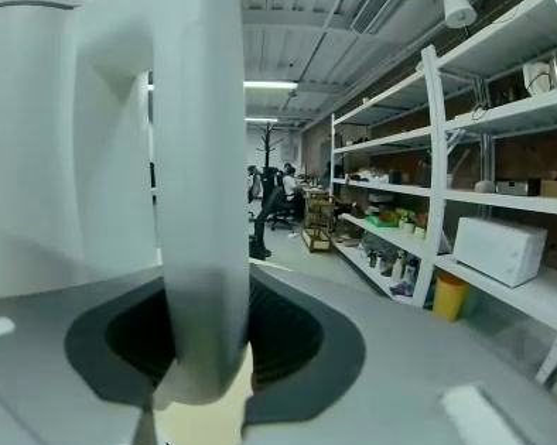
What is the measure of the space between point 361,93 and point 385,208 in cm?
204.3

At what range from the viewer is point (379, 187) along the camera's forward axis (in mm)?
2059

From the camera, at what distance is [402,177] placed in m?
1.915

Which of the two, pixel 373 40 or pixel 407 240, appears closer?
pixel 407 240

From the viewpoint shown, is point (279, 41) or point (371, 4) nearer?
point (371, 4)

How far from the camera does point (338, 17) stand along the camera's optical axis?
1714 millimetres

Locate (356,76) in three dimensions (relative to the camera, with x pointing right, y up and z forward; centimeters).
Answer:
(155.7, 248.1, 330.3)

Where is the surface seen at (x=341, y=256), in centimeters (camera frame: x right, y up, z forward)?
(84.1, -46.3, 300.2)

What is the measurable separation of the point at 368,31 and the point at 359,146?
1.260 meters

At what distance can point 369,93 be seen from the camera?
3.007 meters

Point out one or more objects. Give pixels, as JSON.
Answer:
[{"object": "white microwave", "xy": [496, 250]}, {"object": "handle", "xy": [200, 232]}]

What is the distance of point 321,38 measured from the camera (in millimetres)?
2189

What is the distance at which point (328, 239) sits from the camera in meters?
3.220

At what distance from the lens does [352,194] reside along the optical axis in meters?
3.622

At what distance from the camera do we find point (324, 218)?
3489mm

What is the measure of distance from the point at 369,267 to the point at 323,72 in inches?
123.43

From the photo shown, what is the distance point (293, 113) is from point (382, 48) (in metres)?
2.427
